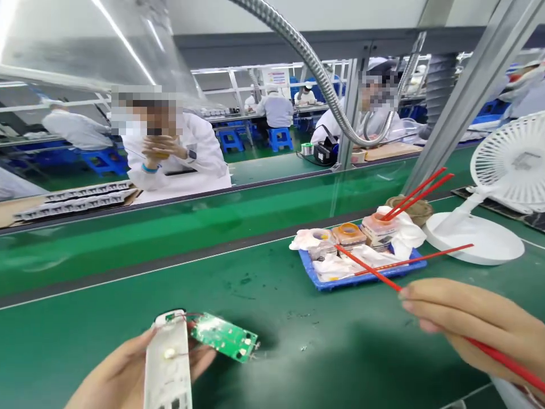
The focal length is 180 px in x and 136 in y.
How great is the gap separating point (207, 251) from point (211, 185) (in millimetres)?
403

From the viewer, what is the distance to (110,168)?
3.51m

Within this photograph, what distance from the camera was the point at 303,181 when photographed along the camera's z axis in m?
0.94

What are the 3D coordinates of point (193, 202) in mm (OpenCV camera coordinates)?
(-386, -14, 909)

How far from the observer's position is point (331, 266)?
0.33m

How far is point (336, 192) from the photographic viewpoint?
0.88 metres

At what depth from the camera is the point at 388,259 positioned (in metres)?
0.31

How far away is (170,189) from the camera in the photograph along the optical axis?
0.81 meters

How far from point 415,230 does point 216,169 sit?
748 millimetres

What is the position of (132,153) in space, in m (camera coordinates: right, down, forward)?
(-0.556, -0.271, 0.754)

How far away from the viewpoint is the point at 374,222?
314mm

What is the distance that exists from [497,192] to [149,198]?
38.82 inches

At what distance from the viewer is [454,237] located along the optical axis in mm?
341

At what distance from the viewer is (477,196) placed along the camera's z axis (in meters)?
0.27

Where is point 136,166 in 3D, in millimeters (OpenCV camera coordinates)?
(-530, -199, 740)
